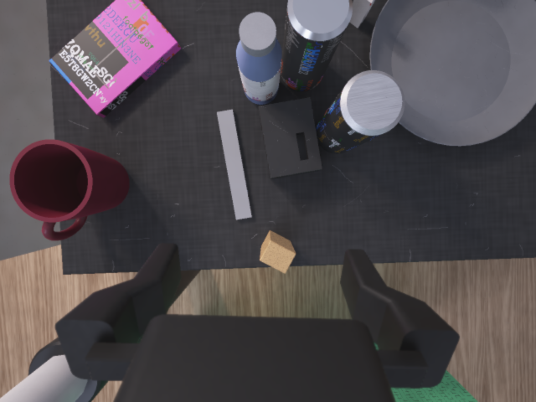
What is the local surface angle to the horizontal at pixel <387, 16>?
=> 32 degrees
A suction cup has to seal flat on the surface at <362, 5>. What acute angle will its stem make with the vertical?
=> 90 degrees
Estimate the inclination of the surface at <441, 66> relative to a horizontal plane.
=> 0 degrees
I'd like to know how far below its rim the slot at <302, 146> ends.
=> 0.012 metres
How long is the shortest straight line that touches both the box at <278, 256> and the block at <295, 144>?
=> 0.064 metres
